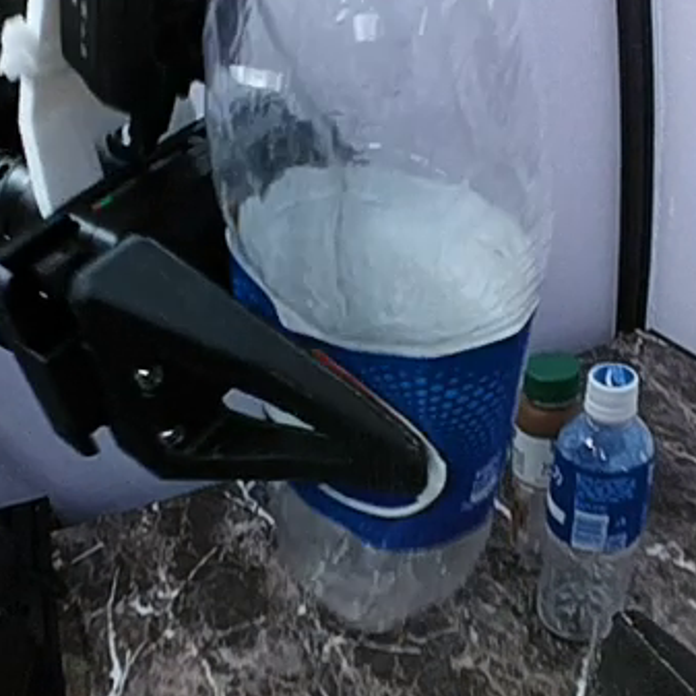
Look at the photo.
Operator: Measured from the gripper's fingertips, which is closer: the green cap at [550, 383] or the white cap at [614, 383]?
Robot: The white cap.
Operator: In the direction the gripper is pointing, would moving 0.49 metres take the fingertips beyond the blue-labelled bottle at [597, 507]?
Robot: Yes.
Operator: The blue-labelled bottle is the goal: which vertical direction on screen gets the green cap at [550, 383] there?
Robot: Down.
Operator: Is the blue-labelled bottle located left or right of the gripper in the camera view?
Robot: Right.
